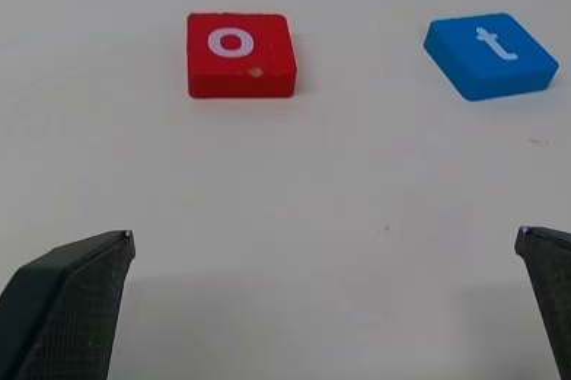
**Would you mind estimating how wide the blue block at (487, 56) is?
(1) 5.9 cm (2) 2.1 cm (3) 1.3 cm (4) 3.5 cm**
(4)

**I want to know how far the blue block at (487, 56) is from the camera.
(1) 18.5 cm (2) 28.2 cm**
(1)

